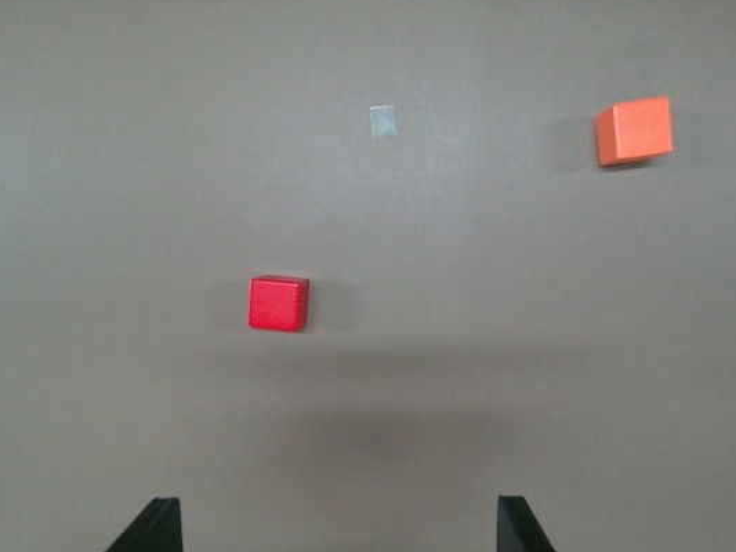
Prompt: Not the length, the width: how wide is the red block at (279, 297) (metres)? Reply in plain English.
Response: Width-wise, the red block at (279, 297) comes in at 0.056 metres.

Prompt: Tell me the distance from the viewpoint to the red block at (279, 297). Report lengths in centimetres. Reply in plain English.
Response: The distance between the lens and the red block at (279, 297) is 51.1 centimetres.

